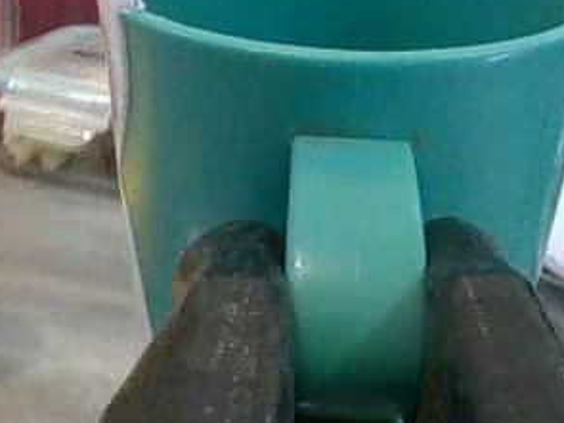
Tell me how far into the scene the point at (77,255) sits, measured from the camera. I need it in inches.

14.8 inches

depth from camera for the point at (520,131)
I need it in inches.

4.1 inches

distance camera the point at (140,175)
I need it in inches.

4.8 inches

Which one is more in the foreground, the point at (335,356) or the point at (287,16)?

the point at (335,356)

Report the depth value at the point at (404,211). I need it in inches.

3.4 inches

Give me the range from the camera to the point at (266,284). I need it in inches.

3.0 inches

